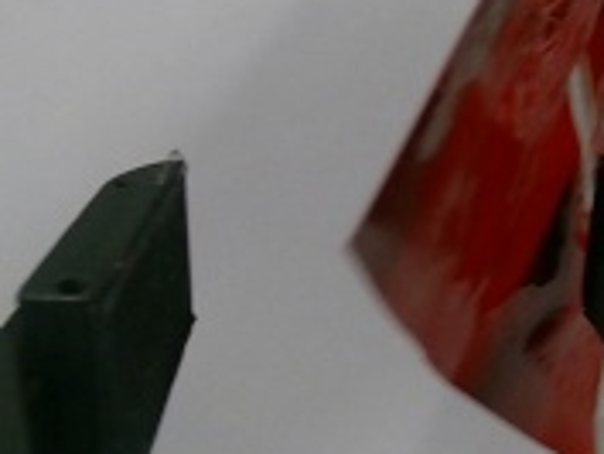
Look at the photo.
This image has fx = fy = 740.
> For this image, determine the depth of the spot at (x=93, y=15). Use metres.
0.333
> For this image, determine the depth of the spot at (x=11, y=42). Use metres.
0.331
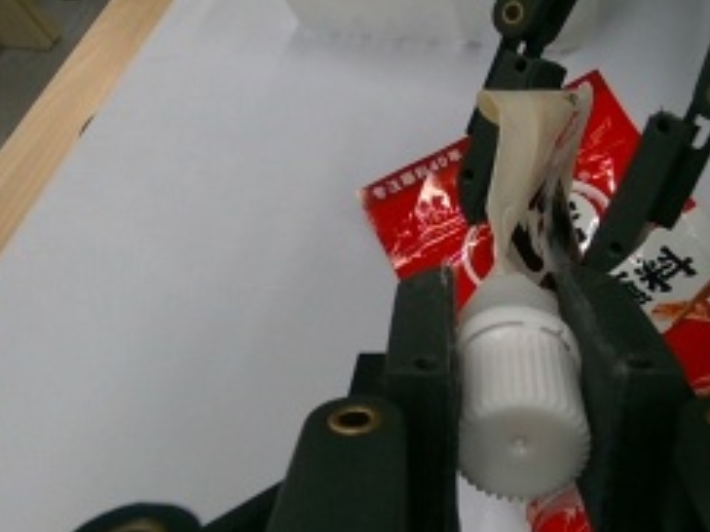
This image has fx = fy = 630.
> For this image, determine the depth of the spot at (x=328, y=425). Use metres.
0.072
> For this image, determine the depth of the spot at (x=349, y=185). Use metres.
0.388
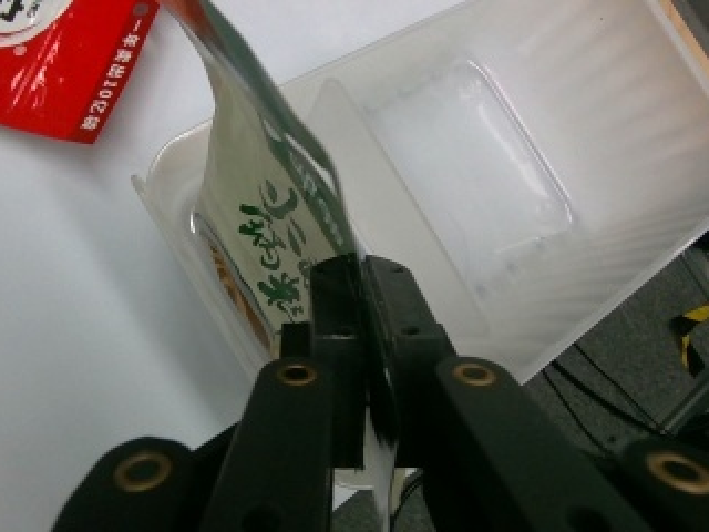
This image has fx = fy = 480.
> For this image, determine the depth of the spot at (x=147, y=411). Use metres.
0.208
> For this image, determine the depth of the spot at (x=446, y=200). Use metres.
0.278
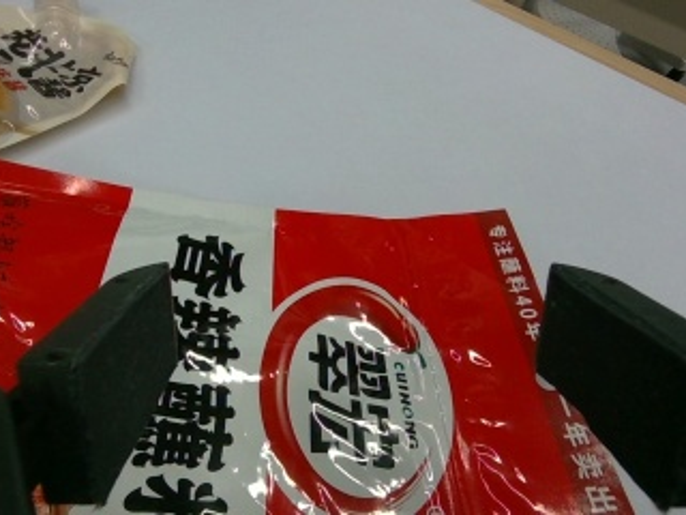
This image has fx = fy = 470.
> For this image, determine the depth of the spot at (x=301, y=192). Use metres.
0.209
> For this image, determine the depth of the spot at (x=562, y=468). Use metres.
0.141
